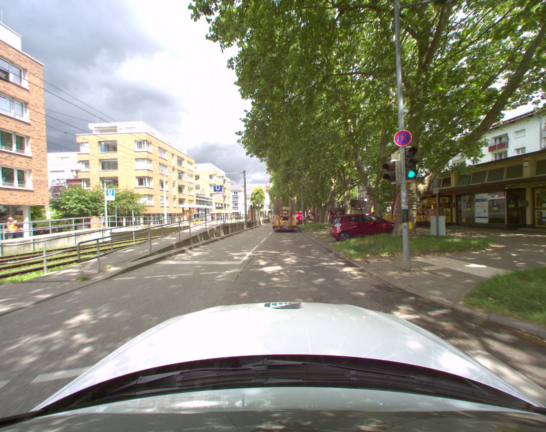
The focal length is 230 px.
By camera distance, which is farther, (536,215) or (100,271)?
(536,215)

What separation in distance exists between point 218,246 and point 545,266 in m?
11.7

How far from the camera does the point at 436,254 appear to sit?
24.5 ft

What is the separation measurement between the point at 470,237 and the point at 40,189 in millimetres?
30666

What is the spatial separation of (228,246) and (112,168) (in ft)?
120

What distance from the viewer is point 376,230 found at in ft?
40.3

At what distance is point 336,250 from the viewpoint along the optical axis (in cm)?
971

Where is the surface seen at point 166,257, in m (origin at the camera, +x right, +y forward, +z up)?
(-4.08, 8.89, -1.58)

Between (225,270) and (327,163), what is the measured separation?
1166 cm

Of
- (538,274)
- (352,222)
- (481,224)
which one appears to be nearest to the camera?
(538,274)

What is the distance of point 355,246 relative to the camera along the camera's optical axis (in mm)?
9336

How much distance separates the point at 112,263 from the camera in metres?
7.33

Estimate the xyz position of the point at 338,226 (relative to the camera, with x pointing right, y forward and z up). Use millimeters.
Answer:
(3656, 12559, -549)

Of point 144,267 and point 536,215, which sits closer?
point 144,267

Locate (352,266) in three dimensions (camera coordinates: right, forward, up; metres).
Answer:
(2.47, 7.04, -1.55)

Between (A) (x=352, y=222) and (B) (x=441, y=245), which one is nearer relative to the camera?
(B) (x=441, y=245)

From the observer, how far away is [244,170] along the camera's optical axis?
29.1m

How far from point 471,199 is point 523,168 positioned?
3436 millimetres

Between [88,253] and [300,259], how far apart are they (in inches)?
405

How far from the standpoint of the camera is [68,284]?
17.7ft

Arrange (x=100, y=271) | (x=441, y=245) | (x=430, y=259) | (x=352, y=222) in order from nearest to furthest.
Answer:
1. (x=100, y=271)
2. (x=430, y=259)
3. (x=441, y=245)
4. (x=352, y=222)

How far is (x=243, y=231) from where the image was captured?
24269 millimetres

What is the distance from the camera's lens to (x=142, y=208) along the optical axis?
31835mm
